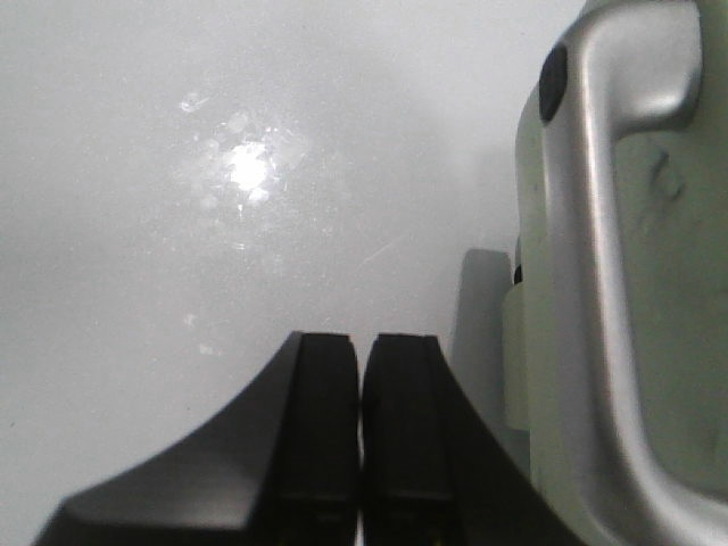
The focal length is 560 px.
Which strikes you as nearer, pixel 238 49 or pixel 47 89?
pixel 47 89

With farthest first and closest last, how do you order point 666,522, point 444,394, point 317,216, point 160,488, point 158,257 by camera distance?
point 317,216 → point 158,257 → point 666,522 → point 444,394 → point 160,488

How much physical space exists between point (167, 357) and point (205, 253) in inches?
2.55

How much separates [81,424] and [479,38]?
0.386m

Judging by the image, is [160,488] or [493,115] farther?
[493,115]

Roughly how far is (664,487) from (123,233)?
302mm

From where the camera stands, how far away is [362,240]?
0.365 metres

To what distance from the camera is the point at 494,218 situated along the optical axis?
0.395m

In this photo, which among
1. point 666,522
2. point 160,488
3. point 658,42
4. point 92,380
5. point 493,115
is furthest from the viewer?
point 493,115

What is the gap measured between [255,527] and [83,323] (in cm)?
28.7

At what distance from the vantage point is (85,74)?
1.180ft

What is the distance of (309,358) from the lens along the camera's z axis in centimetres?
10.4

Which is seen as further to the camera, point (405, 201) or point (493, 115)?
point (493, 115)

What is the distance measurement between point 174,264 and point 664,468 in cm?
27.9

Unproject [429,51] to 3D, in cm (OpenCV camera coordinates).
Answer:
(5.0, -15.1, 43.2)

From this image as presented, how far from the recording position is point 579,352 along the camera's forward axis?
13.2cm

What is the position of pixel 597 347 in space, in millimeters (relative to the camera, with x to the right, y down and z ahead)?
(53, 23, 128)

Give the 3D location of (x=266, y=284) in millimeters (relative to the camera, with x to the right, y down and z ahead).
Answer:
(-60, 23, 340)

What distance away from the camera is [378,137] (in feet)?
1.297

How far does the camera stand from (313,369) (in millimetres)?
101

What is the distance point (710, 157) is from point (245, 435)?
153 millimetres

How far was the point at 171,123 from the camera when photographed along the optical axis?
36.2cm

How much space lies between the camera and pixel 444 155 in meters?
0.403
